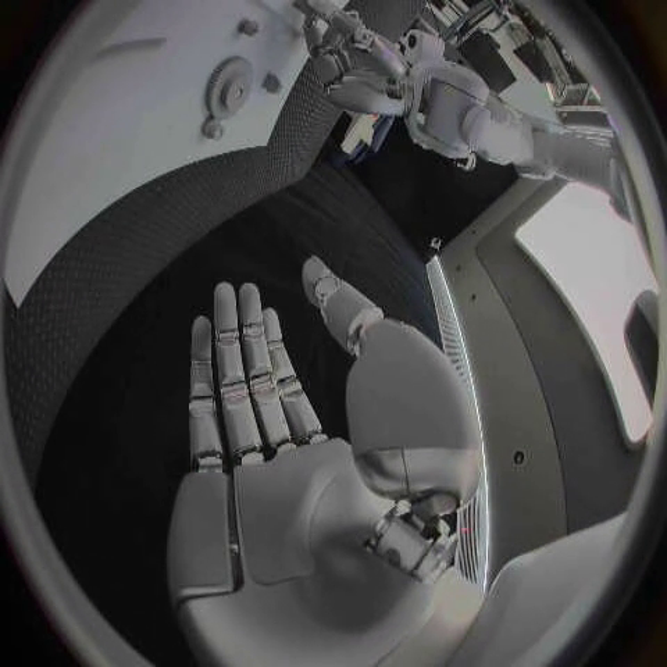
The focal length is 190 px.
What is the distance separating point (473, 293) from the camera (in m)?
2.02

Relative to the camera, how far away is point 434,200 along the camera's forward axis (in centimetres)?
223.1

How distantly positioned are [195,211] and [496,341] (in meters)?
2.49

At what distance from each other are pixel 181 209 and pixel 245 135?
12.6cm

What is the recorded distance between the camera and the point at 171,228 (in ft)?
0.61

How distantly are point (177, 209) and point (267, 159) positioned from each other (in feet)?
0.73

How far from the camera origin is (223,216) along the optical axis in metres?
0.31

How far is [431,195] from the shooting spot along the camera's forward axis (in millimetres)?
2190

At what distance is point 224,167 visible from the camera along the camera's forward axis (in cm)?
21.5

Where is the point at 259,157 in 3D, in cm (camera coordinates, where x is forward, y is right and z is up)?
(28.2, -13.2, 26.6)

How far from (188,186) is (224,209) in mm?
130

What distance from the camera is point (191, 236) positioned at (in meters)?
0.24

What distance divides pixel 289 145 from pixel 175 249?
1.040 feet

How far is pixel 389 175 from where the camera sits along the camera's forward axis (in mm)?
2144

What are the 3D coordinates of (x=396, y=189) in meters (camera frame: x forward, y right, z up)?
(2.246, 0.960, 1.611)

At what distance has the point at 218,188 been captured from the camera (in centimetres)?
23.8

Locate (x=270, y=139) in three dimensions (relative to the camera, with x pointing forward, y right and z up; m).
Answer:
(0.268, -0.109, 0.288)

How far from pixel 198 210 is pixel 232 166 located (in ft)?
0.26
